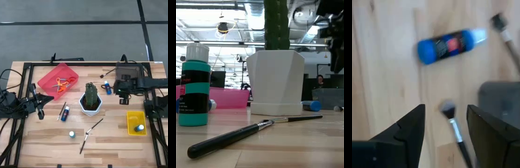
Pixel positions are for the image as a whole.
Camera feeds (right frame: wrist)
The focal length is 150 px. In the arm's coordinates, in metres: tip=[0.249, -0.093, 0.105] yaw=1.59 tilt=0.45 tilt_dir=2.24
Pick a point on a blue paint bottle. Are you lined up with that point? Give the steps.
Blue paint bottle: pixel (446, 45)
Where the gripper would land: (409, 90)
Offset right in the picture ≈ 0.042 m
Offset up in the picture ≈ 0.060 m
Picture right, in the arm's axes = (cos(yaw), sin(yaw)) = (cos(1.59), sin(1.59)) = (-0.019, 1.000)
Picture up, in the arm's axes = (-sin(yaw), cos(yaw)) = (-1.000, -0.019)
Move = offset right × picture right + offset up × picture up = 0.042 × (-0.019, 1.000) + 0.060 × (-1.000, -0.019) = (-0.061, 0.041) m
Target = tip + move = (0.249, -0.093) + (-0.061, 0.041) = (0.188, -0.052) m
Distance to move = √((-0.061)² + 0.041²) = 0.073 m
Lined up (within 0.02 m)? 0.073 ≥ 0.02, so no
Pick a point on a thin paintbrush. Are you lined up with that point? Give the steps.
Thin paintbrush: pixel (456, 135)
Where the gripper would land: (409, 90)
Offset right in the picture ≈ 0.081 m
Offset up in the picture ≈ -0.083 m
Picture right, in the arm's axes = (cos(yaw), sin(yaw)) = (cos(1.59), sin(1.59)) = (-0.019, 1.000)
Picture up, in the arm's axes = (-sin(yaw), cos(yaw)) = (-1.000, -0.019)
Move = offset right × picture right + offset up × picture up = 0.081 × (-0.019, 1.000) + (-0.083) × (-1.000, -0.019) = (0.081, 0.083) m
Target = tip + move = (0.249, -0.093) + (0.081, 0.083) = (0.330, -0.010) m
Distance to move = √(0.081² + 0.083²) = 0.116 m
Lined up (within 0.02 m)? 0.116 ≥ 0.02, so no
